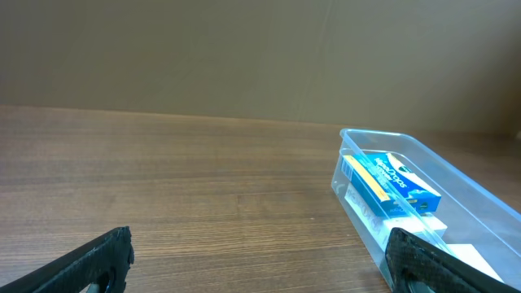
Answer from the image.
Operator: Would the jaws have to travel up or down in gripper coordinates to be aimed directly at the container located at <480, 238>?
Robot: down
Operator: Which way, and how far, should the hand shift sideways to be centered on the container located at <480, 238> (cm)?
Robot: 26.3 centimeters right
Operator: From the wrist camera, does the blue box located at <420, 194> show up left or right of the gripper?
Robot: right
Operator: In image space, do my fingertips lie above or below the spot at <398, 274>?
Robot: above
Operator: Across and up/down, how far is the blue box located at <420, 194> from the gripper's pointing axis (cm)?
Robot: 19.7 centimeters right, then 12.3 centimeters down
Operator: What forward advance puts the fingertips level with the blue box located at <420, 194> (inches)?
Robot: 7.6 inches
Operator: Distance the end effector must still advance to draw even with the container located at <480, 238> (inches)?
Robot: 6.4 inches
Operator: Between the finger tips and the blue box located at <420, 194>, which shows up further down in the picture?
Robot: the finger tips
